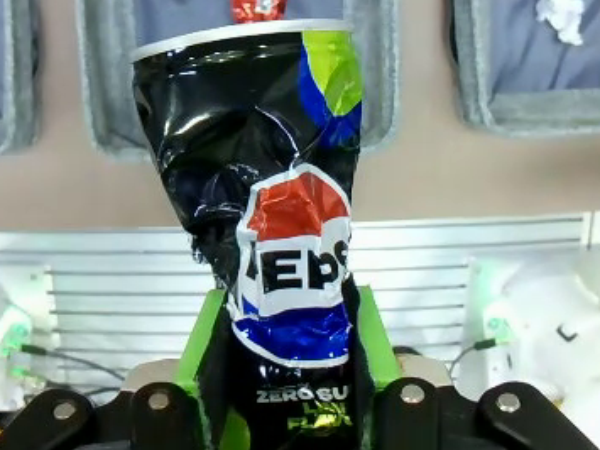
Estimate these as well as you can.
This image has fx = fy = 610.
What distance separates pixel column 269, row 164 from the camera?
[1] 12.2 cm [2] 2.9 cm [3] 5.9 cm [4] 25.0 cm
[1]
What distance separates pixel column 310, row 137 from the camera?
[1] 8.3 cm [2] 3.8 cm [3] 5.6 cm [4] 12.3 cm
[4]
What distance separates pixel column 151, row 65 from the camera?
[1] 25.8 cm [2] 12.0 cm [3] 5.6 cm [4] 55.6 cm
[2]
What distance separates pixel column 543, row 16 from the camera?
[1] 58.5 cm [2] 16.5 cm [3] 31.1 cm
[1]
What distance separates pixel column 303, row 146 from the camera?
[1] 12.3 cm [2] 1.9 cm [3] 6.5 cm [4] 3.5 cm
[1]
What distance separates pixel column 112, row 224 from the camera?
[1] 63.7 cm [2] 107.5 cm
[1]
